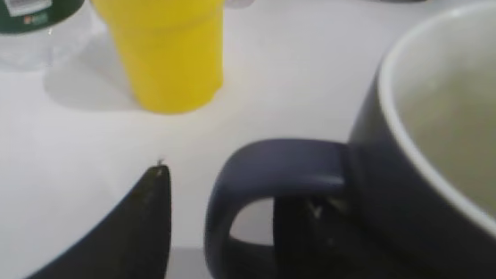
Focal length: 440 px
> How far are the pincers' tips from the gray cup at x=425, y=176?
That's about 5.9 centimetres.
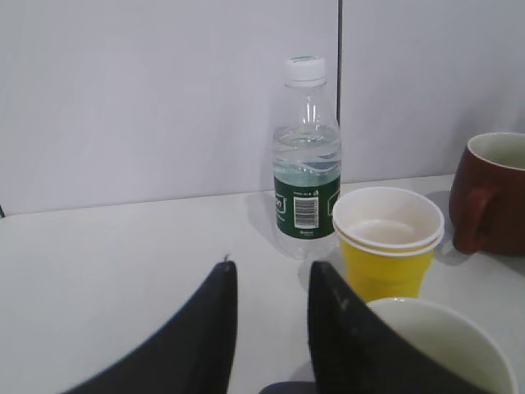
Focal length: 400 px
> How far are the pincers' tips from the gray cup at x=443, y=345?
That's about 12.7 centimetres.
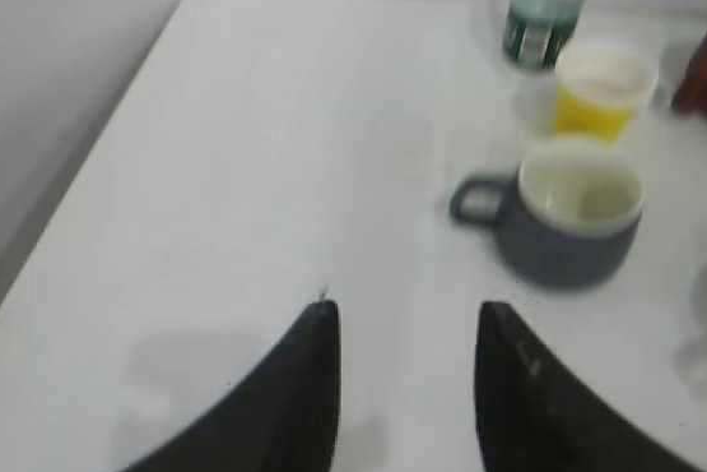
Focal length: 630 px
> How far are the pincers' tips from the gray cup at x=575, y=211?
That's about 34.5 centimetres.
